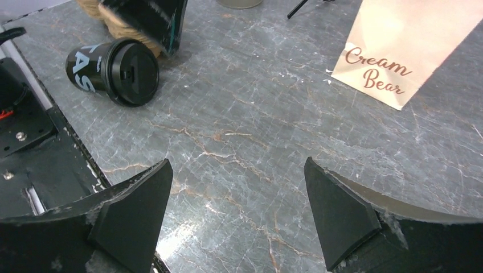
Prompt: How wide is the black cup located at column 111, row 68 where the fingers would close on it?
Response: 7.6 centimeters, roughly.

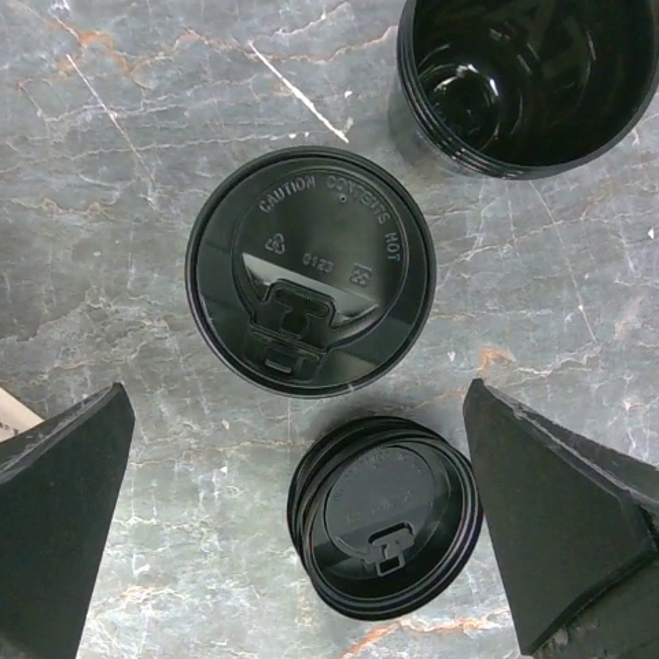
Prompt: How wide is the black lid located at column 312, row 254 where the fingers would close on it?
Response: 8.5 centimeters, roughly.

